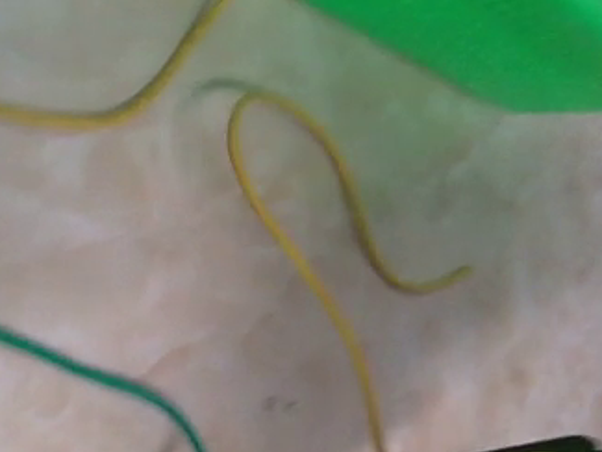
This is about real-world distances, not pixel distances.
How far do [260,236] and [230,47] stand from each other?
6.0 centimetres

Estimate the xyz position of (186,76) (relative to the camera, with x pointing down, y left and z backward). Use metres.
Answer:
(-0.044, 0.035, -0.222)

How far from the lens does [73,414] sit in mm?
176

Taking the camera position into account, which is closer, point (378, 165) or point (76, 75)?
point (76, 75)

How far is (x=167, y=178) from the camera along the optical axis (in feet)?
0.69

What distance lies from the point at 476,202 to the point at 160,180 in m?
0.18

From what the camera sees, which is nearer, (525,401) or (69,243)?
(69,243)

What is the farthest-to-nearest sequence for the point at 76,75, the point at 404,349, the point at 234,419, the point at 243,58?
the point at 404,349 → the point at 243,58 → the point at 234,419 → the point at 76,75

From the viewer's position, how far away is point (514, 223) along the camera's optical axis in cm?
37.3

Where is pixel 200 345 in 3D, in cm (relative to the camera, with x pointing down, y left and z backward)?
(3.5, 2.9, -21.1)

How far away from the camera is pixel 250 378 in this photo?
22.4 centimetres

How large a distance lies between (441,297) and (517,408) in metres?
0.08

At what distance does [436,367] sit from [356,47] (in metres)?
0.13

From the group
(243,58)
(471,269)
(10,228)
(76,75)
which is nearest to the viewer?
(10,228)

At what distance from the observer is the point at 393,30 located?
273 mm

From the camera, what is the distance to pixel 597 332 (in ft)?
1.44

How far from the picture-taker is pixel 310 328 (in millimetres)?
249

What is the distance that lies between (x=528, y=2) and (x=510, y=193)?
17.7 centimetres

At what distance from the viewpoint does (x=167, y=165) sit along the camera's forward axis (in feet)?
0.69

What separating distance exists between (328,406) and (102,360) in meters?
0.09

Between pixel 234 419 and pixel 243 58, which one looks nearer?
pixel 234 419

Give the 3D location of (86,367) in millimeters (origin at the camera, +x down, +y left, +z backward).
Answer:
(36, 55, -180)

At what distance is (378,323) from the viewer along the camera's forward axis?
0.28 metres
